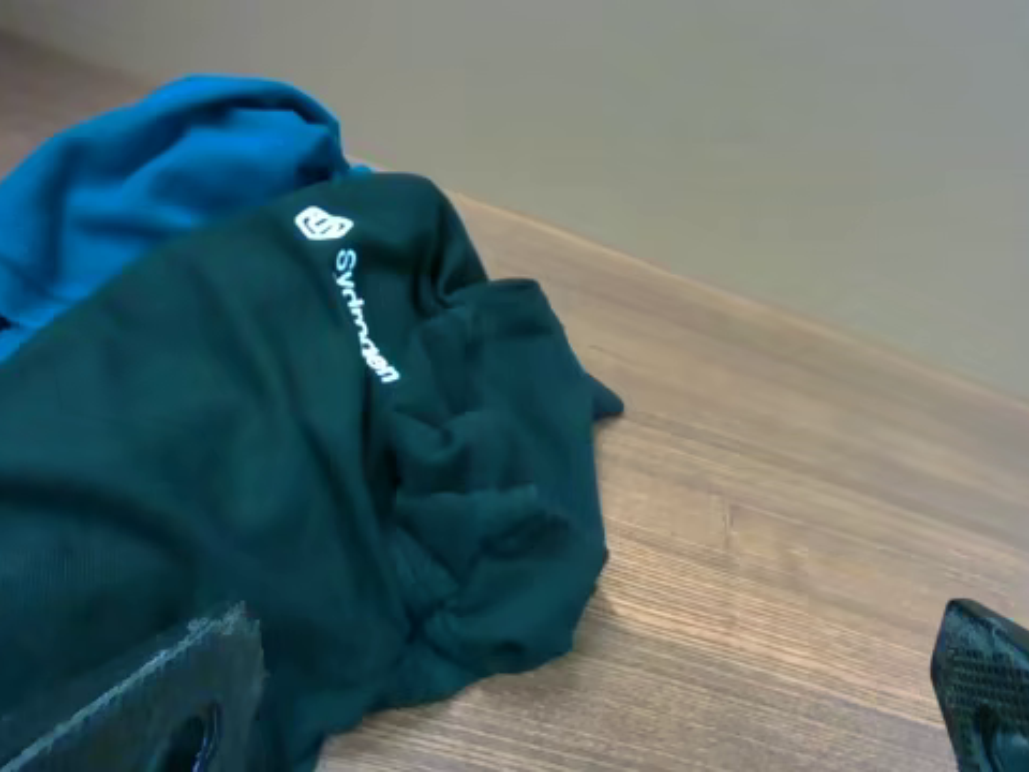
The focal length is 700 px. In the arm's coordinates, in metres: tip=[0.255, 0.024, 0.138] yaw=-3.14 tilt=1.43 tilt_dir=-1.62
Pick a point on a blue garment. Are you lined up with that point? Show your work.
Blue garment: pixel (110, 194)
Going straight down, the gripper lands: below the image
Gap right in the image ≈ -0.197 m
Gap up in the image ≈ 0.233 m
Image right, in the arm's axes = (cos(yaw), sin(yaw)) = (cos(-3.14), sin(-3.14)) = (-1.000, -0.002)
Image up, in the arm's axes = (-sin(yaw), cos(yaw)) = (0.002, -1.000)
Move = gap right · image right + gap up · image up = -0.197 · (-1.000, -0.002) + 0.233 · (0.002, -1.000) = (0.197, -0.233) m
Target = tip + move = (0.255, 0.024) + (0.197, -0.233) = (0.452, -0.209) m
Distance to move = √(0.197² + (-0.233)²) = 0.305 m
Lined up (within 0.02 m)? 0.305 ≥ 0.02, so no
